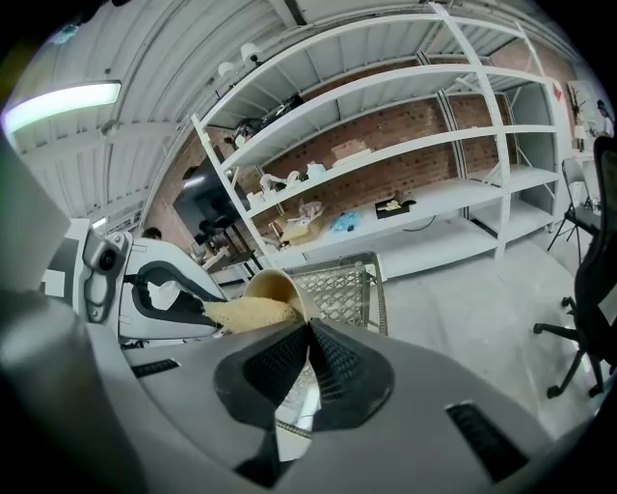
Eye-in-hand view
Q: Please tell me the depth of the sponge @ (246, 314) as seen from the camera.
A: Somewhere near 11.8cm.
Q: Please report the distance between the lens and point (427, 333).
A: I'd say 64.6cm.
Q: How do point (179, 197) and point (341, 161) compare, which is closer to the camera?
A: The nearer one is point (341, 161).
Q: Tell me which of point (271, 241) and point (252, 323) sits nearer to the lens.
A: Point (252, 323), I think.
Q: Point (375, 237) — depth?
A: 144.1cm from the camera.
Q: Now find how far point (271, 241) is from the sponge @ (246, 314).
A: My estimate is 116.2cm.
